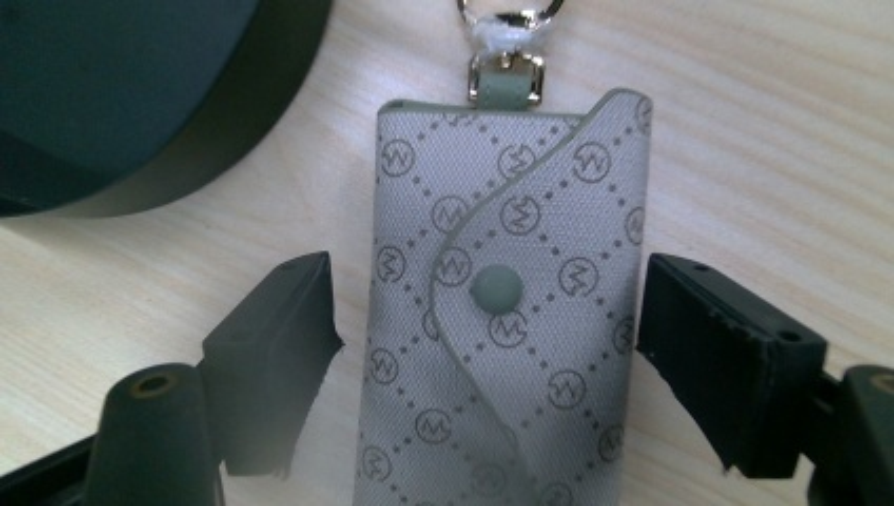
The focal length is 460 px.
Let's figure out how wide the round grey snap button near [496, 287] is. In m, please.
0.011 metres.
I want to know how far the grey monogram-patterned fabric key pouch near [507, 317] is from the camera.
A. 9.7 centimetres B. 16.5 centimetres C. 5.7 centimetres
A
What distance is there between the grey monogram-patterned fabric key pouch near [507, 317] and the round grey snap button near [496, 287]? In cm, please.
0.7 centimetres.
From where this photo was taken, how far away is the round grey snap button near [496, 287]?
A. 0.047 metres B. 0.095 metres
B
